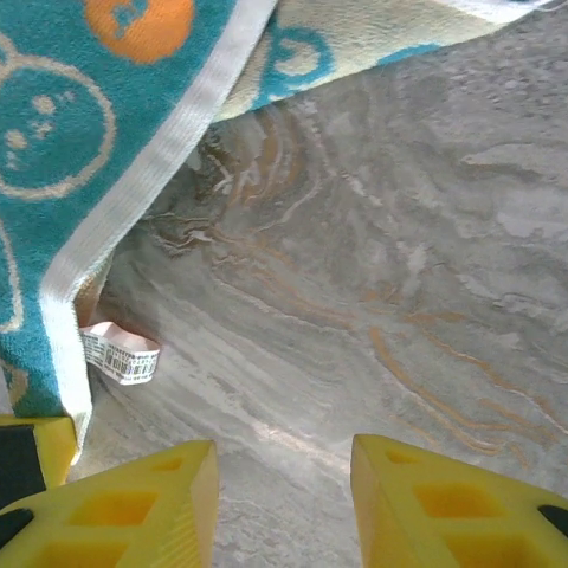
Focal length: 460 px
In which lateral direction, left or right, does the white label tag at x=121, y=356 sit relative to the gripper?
left
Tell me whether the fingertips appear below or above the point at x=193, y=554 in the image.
above
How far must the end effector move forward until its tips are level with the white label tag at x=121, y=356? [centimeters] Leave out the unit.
9.5
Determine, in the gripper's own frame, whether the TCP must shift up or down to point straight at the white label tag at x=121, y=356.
down
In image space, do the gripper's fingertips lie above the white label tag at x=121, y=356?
no
